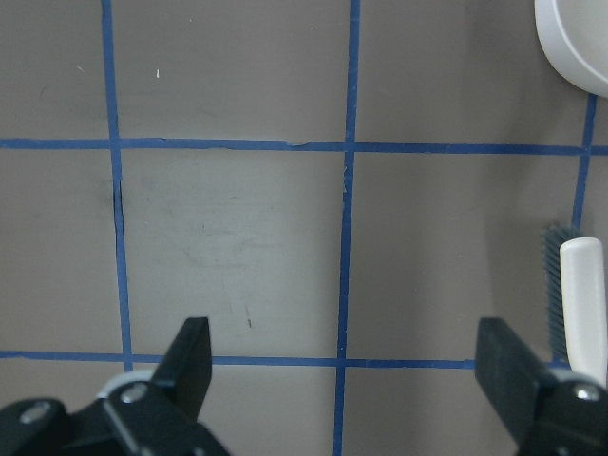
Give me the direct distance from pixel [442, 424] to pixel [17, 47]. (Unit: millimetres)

About 599 mm.

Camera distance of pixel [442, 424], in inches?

About 20.0 in.

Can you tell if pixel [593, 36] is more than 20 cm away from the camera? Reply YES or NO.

YES.

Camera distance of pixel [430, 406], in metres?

About 0.505 m.

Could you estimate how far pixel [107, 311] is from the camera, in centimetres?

About 48.6 cm.

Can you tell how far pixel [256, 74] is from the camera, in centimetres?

About 43.6 cm.

